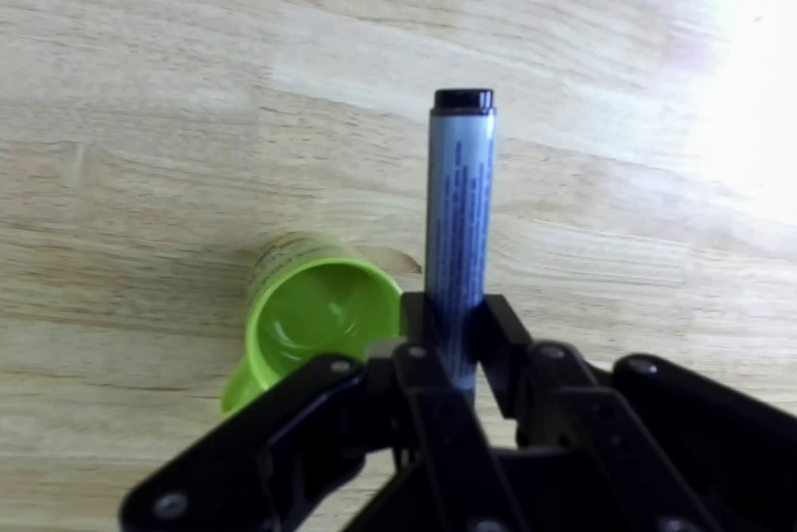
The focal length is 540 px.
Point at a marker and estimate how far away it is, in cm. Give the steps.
Position in the image: (460, 207)
Edge pixels: (426, 239), (486, 242)
Size in pixels = √((486 − 426)² + (242 − 239)²) = 60 px
True size ≈ 1.8 cm
Depth = focal length × true size ÷ size in pixels = 540 × 1.8 ÷ 60 = 16.2 cm
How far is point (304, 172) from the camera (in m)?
0.347
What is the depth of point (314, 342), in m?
0.362
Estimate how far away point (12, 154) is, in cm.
30.8
